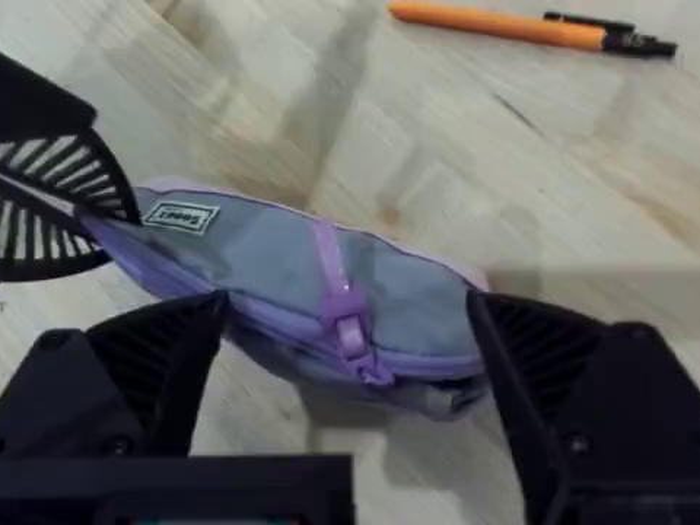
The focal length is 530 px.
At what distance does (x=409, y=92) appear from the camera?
0.978ft

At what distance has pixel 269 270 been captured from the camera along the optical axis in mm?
223

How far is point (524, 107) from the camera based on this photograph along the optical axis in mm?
282

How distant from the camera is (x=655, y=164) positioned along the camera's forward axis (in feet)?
0.872

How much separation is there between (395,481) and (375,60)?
23.7 centimetres

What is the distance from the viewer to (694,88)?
26.2 centimetres

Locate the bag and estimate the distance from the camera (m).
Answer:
[266,270], 0.224 m

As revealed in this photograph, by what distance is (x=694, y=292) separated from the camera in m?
0.260

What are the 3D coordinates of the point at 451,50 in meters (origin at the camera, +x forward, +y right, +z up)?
(0.293, 0.056, 0.117)

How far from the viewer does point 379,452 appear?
298 mm

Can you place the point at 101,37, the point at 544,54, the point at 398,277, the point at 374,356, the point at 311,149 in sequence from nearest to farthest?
the point at 374,356
the point at 398,277
the point at 544,54
the point at 311,149
the point at 101,37

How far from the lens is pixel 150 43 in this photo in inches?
13.46

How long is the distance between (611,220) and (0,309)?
392mm

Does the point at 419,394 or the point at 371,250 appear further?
the point at 371,250

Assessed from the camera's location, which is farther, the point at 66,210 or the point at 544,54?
the point at 544,54

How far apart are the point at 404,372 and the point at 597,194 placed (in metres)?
0.150

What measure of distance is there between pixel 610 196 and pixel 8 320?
0.388 m

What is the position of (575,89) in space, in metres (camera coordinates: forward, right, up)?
(0.276, 0.116, 0.089)
